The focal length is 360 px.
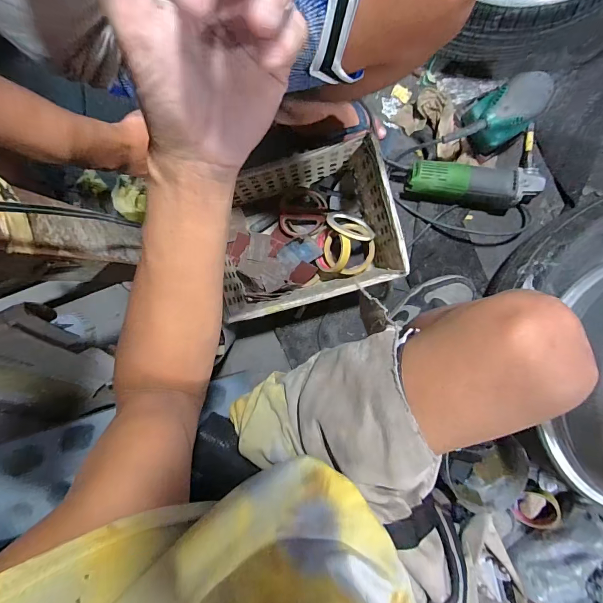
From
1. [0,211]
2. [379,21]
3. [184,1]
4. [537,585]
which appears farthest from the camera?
[537,585]

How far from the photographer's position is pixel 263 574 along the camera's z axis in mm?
228

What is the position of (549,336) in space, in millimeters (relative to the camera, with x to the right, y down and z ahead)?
(185, 26, 266)

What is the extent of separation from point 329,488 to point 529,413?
177mm

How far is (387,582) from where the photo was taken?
0.32m

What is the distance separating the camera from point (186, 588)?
0.17 meters

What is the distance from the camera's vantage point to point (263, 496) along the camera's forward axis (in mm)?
251

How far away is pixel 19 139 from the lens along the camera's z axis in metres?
0.35

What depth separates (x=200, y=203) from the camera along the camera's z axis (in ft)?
0.81

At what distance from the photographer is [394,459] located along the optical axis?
0.33 meters

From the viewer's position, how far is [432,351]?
1.017 ft

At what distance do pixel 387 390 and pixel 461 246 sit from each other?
19.99 inches

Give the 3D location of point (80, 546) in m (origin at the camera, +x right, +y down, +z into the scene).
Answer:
(-0.099, 0.110, 0.160)

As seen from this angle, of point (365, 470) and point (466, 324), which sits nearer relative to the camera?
point (466, 324)

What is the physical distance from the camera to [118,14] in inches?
6.26

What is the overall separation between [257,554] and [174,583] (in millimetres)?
85

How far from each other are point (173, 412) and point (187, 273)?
0.11m

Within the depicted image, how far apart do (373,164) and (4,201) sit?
1.636 feet

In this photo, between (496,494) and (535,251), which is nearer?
(535,251)

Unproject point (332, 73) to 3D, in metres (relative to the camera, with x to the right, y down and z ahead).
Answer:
(0.030, -0.222, 0.346)

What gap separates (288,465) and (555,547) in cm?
76.1

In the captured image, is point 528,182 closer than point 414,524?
No

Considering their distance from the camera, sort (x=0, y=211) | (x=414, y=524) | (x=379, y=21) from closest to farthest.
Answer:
(x=0, y=211) < (x=379, y=21) < (x=414, y=524)
